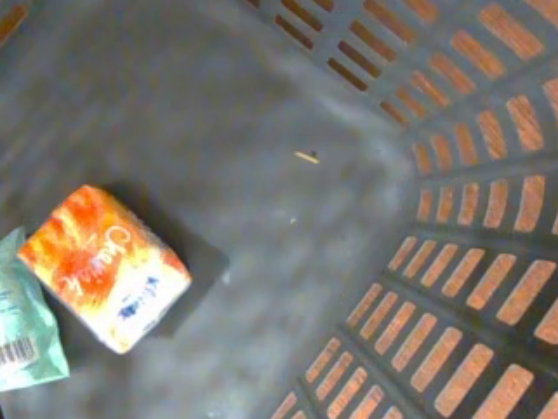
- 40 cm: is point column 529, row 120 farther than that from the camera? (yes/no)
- no
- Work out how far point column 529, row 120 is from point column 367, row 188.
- ~12.2 cm
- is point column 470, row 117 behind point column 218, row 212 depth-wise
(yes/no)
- no
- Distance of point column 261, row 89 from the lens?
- ~31.1 cm
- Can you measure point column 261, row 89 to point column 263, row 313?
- ~12.3 cm
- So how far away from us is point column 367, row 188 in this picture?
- ~31.4 cm
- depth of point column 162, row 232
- ~30.9 cm
